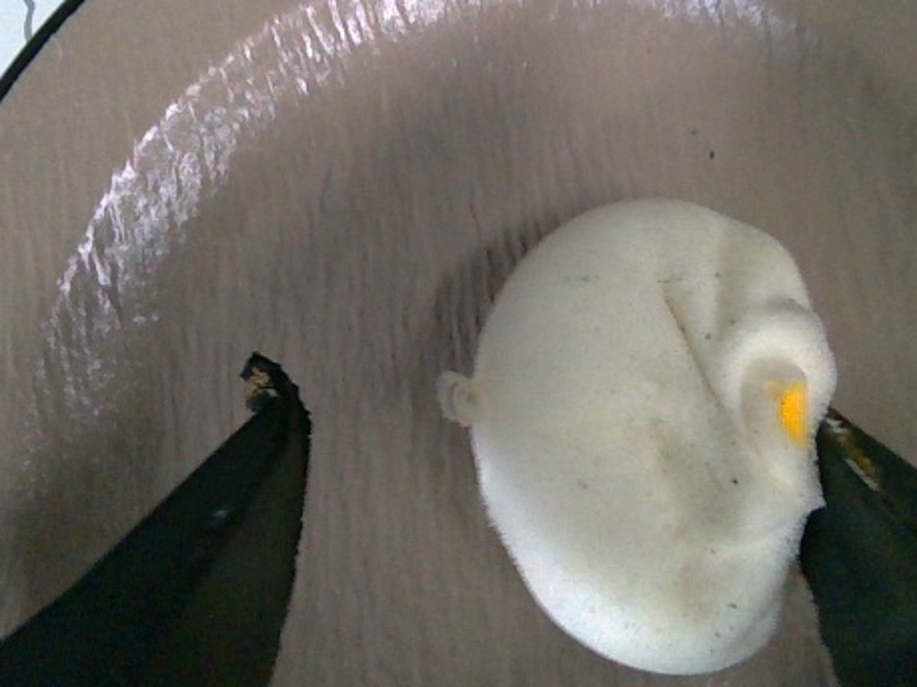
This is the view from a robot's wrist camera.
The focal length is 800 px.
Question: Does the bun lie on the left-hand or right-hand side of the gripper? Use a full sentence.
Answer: Relative to the gripper, the bun is on the right.

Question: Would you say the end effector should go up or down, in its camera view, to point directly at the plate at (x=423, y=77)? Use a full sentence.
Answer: Aiming the end effector at the plate requires, in the camera image, a move up.

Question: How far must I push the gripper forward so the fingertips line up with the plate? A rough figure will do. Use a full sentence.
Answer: The approach depth from the fingertips to the plate is about 69 mm.

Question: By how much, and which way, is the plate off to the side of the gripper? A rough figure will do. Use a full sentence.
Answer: The off-center distance of the plate from the gripper centerline is 16 mm to the left.

